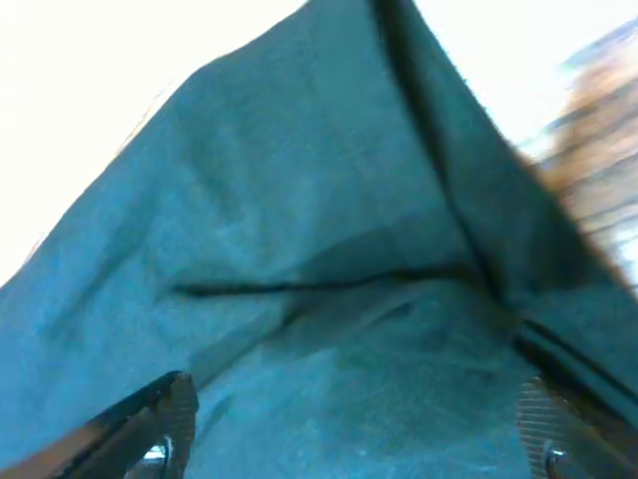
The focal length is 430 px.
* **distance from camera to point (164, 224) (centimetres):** 16
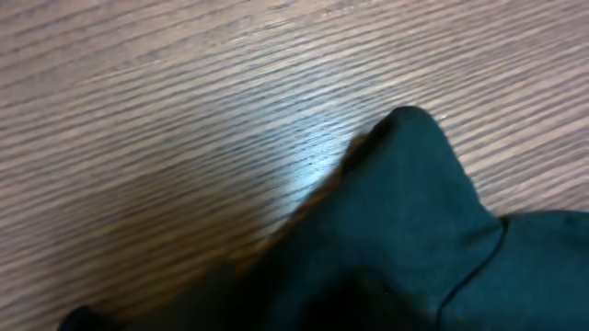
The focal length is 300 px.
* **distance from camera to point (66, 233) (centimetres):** 10
